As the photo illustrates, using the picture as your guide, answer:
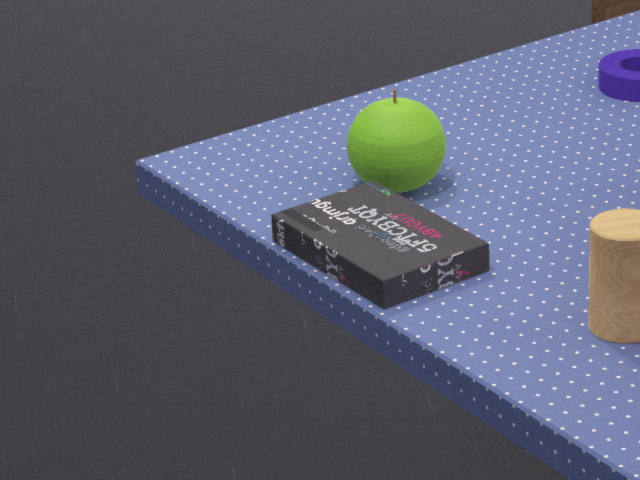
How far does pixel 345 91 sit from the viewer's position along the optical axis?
4.21 metres

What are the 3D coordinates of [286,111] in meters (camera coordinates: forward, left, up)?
(4.138, 0.062, 0.237)

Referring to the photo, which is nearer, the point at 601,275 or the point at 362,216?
the point at 601,275

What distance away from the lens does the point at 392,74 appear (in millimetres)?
4279

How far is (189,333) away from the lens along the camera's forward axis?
3.38 meters

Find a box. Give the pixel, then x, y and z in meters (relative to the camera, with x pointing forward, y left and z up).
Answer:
[380, 244], at (1.497, -0.040, -0.003)

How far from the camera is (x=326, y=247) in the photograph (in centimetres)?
149.8

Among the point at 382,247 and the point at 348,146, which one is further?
the point at 348,146

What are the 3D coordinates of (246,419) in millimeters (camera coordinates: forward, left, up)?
(3141, 103, -251)

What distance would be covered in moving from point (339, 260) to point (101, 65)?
2954mm

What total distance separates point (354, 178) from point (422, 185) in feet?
0.20

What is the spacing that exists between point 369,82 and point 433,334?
284.3 cm

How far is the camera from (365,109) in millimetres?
1608

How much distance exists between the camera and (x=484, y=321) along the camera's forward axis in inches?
56.68

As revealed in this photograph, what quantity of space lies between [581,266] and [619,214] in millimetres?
106

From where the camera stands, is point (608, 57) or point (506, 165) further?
point (608, 57)

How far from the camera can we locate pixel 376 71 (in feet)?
14.10

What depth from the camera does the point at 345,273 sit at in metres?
1.49
